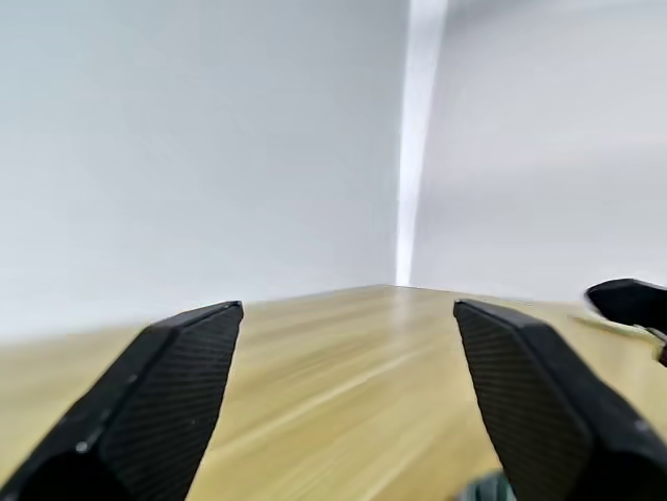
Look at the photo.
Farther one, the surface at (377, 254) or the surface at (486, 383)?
surface at (377, 254)

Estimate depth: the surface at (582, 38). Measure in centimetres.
78

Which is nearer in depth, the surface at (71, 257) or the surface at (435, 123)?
surface at (71, 257)

